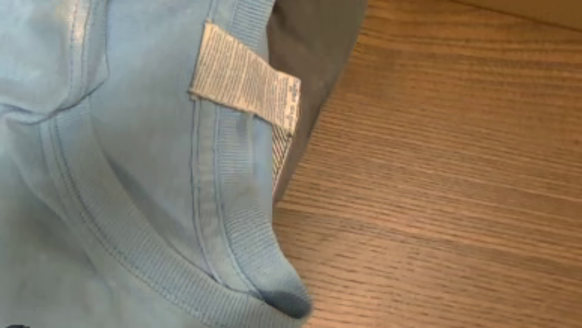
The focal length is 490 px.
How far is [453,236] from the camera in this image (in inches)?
12.75

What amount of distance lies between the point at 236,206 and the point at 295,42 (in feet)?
0.445

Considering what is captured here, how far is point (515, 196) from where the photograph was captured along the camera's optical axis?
0.332 meters

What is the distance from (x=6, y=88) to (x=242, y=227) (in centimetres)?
10.5

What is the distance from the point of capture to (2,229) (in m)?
0.175

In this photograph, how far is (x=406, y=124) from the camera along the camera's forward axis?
0.333m

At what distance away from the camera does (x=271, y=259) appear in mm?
176

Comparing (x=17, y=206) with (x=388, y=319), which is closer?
(x=17, y=206)

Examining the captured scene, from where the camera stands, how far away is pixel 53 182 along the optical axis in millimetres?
177

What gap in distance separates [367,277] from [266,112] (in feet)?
0.529

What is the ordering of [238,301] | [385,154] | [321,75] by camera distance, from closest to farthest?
[238,301]
[321,75]
[385,154]

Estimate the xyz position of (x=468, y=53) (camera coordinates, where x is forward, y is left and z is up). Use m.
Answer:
(0.345, -0.123, 0.076)

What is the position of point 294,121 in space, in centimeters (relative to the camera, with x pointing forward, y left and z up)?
(20.8, -0.1, 1.8)

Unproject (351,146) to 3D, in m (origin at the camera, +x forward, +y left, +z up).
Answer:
(0.327, -0.040, 0.011)

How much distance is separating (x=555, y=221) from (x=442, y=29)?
152 mm

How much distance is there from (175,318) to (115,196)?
0.050 metres

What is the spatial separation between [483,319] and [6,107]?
0.973 ft

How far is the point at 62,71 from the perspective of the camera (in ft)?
0.602

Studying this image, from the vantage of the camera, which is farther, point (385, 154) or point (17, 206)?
point (385, 154)

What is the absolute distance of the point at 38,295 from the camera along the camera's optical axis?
0.176 m

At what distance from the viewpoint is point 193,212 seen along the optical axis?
0.588 feet

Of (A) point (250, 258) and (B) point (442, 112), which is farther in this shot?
(B) point (442, 112)

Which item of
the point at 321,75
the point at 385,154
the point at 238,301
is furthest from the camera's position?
the point at 385,154
